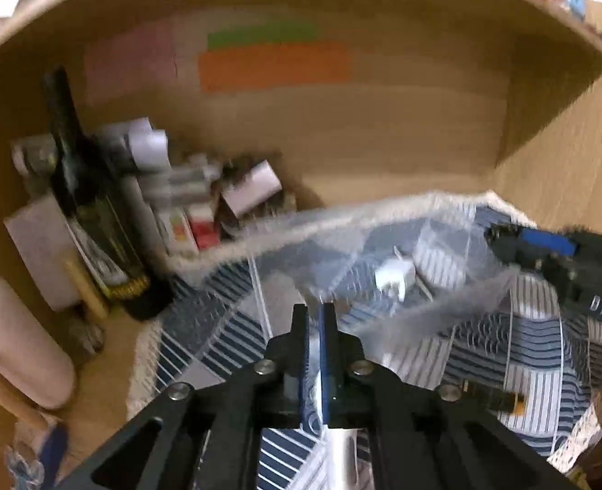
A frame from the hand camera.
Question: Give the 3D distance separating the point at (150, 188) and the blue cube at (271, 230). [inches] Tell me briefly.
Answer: I can't see the blue cube here.

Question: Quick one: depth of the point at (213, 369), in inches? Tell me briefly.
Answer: 9.5 in from the camera.

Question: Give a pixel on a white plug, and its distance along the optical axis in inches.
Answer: (393, 275), 11.3 in

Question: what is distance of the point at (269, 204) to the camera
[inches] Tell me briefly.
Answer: The depth is 14.2 in.

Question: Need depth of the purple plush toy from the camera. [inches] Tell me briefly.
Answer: I can't answer that: there isn't a purple plush toy in the photo.

